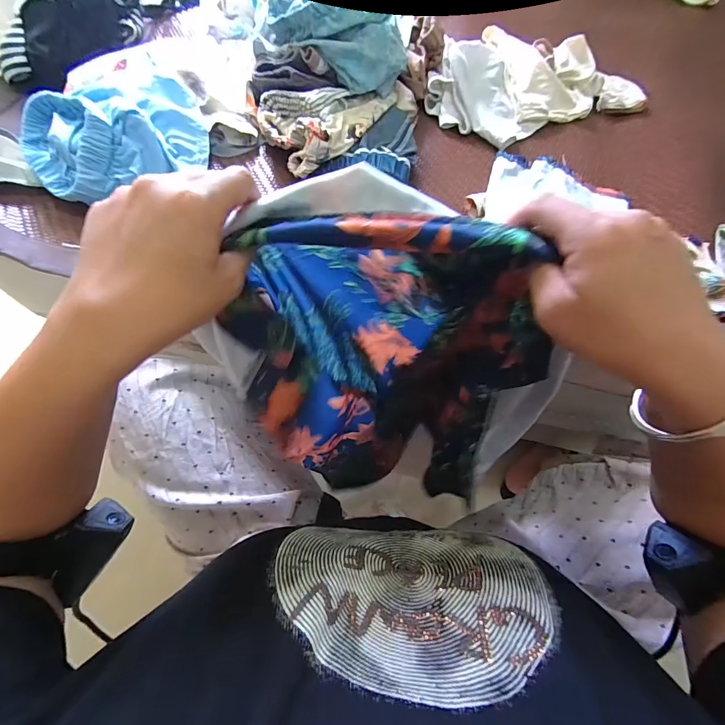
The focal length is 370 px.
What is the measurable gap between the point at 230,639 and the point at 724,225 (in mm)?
761

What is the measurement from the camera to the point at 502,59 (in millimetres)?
673

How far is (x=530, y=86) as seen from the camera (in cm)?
65.6

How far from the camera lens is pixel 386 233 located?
0.687 feet

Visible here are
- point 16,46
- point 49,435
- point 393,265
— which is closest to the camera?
point 49,435

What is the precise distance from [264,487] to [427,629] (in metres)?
0.310

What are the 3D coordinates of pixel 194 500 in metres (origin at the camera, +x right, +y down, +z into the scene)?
(-0.191, 0.157, 0.426)

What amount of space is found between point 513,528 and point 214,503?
362 millimetres

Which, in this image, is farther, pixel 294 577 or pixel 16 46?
pixel 16 46

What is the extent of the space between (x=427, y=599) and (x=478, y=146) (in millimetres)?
669

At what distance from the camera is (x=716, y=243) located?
0.543 metres

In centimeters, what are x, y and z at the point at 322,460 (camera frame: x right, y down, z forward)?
(-4.7, 11.6, 44.1)

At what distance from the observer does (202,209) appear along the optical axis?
0.184m

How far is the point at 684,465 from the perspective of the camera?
0.773ft

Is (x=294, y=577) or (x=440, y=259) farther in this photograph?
(x=440, y=259)

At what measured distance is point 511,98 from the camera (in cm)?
64.7

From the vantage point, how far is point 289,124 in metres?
0.556

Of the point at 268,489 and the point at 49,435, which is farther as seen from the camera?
the point at 268,489

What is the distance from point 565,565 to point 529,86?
29.53 inches

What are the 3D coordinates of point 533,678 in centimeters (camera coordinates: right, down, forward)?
(8.0, 14.8, 17.5)

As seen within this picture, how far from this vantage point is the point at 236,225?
0.219 metres

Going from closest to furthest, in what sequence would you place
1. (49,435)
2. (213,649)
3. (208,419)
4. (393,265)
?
(213,649), (49,435), (393,265), (208,419)

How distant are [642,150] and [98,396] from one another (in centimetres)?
83.4
